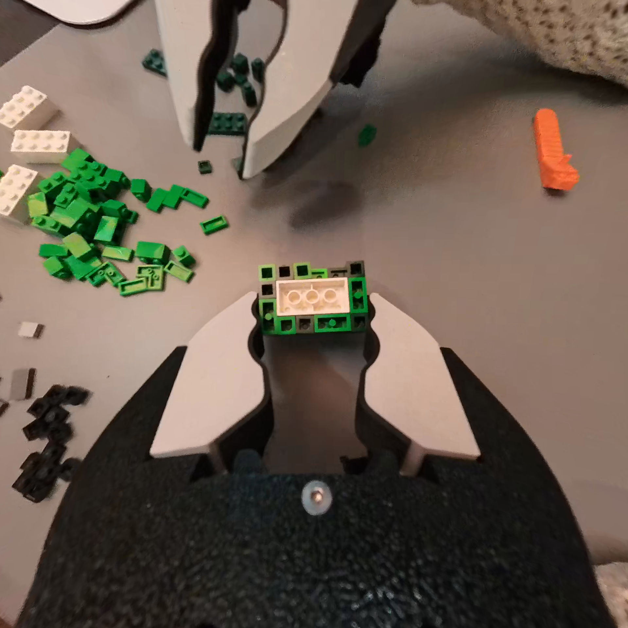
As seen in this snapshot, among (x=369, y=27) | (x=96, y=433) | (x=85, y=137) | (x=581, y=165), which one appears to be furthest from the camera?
(x=581, y=165)

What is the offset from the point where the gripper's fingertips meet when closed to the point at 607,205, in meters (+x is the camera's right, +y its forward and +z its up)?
(0.216, 0.050, 0.071)

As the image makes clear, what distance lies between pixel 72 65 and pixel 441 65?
28.3 centimetres

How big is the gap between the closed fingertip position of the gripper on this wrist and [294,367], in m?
0.043

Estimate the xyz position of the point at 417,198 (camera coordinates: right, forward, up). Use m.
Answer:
(0.073, 0.186, 0.082)

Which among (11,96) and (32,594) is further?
(11,96)

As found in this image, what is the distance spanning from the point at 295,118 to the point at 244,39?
169 millimetres

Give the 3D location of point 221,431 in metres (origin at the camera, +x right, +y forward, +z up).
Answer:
(-0.023, 0.064, -0.029)

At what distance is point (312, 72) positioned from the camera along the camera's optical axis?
0.107m

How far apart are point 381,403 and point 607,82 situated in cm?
35.2

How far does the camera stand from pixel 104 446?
6.1 centimetres

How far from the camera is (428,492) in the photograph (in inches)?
1.99

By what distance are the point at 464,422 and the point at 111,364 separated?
6.78 inches

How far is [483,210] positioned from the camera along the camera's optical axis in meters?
0.187

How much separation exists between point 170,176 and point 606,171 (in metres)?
0.321

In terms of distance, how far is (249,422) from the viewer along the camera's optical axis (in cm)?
6.8

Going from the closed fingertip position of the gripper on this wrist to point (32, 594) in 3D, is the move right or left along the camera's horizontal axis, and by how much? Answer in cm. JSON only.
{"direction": "left", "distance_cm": 4.4}

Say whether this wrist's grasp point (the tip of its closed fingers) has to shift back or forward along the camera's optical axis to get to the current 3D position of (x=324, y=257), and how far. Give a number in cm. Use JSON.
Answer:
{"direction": "forward", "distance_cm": 2.7}

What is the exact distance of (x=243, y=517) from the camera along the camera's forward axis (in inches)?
1.84

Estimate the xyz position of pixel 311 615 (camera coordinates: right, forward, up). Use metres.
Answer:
(0.000, 0.037, -0.042)

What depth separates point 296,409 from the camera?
0.148 meters

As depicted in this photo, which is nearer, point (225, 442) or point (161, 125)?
point (225, 442)

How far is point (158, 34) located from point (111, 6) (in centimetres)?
4.0

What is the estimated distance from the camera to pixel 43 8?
7.80 inches

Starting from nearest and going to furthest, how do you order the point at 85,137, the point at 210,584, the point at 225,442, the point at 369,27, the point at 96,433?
the point at 210,584 < the point at 225,442 < the point at 369,27 < the point at 96,433 < the point at 85,137

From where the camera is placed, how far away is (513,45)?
22.6 centimetres
